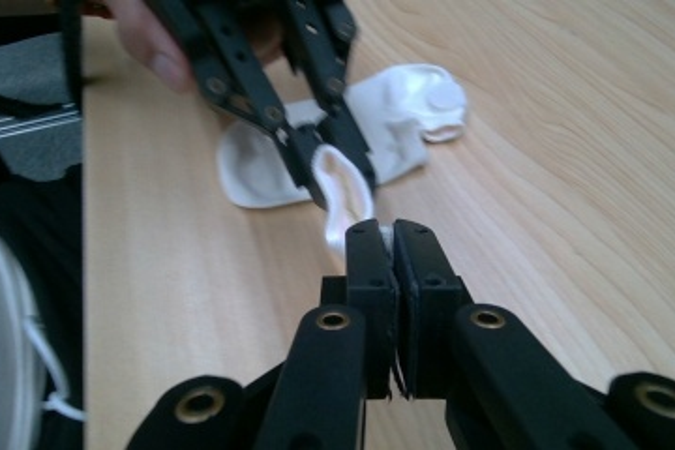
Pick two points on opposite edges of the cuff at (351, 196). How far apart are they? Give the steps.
Physical size ≈ 1.9 cm
Opposite edges: (326, 201), (370, 193)
Size in pixels = sqrt((370 - 326)^2 + (201 - 193)^2) = 45 px
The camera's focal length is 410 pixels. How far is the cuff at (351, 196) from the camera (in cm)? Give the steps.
Depth = focal length * physical size / size in pixels = 410 * 1.9 / 45 = 17.3 cm
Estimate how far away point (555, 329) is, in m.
0.183
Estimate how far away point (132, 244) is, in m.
0.210
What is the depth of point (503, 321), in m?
0.068
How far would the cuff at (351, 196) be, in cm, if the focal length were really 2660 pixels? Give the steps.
Depth = focal length * physical size / size in pixels = 2660 * 1.9 / 45 = 112.3 cm
